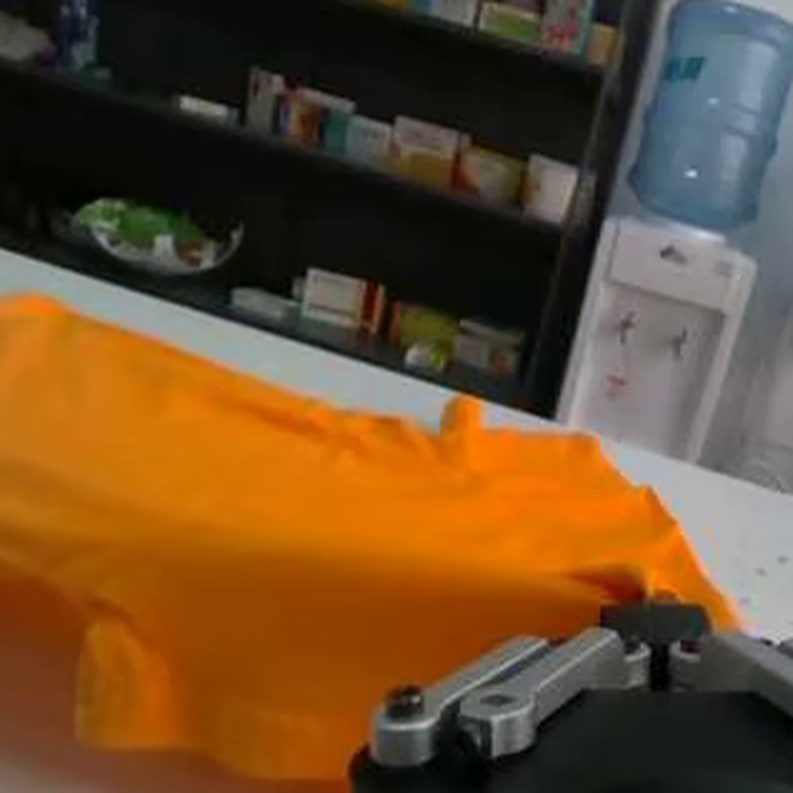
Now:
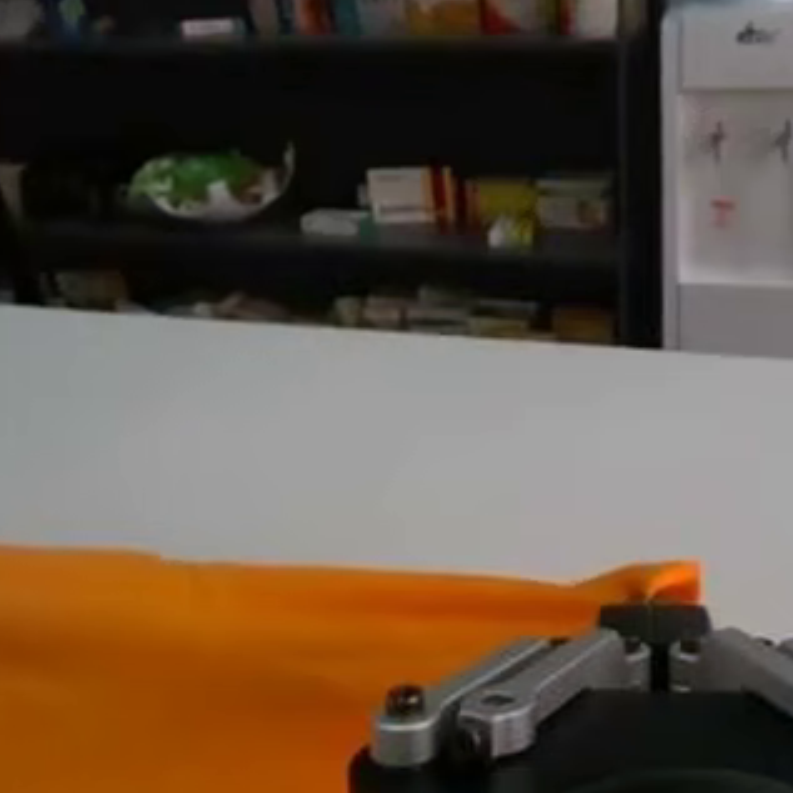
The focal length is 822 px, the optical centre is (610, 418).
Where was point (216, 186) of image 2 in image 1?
[162, 239]
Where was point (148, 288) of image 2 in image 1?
hidden
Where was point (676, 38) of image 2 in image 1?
[612, 239]
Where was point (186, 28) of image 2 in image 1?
[183, 102]
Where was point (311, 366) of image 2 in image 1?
[317, 372]
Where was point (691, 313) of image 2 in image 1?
hidden
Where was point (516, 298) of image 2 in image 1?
hidden
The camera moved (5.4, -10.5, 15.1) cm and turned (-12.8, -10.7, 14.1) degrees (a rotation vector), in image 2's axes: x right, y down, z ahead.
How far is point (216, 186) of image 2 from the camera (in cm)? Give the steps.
Match in image 1: (162, 239)
Lens distortion: small
Corrected for the turn = (162, 239) rotated by (12.8, 10.7, -14.1) degrees = (274, 157)
Shift in x = 274 - 216 = 58 px
Pixels from centre = 274 - 610 = -336 px
Depth = (focal length * move right - pixels from centre * move ahead) / shift = (822 * 5.4 - (-336) * 15.1) / 58 = (4438.8 - (-5073.6)) / 58 = 9512.4 / 58 = 164.0 cm
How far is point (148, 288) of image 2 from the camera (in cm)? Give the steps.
Match in image 1: hidden, so can't triangulate
Depth: about 217.9 cm
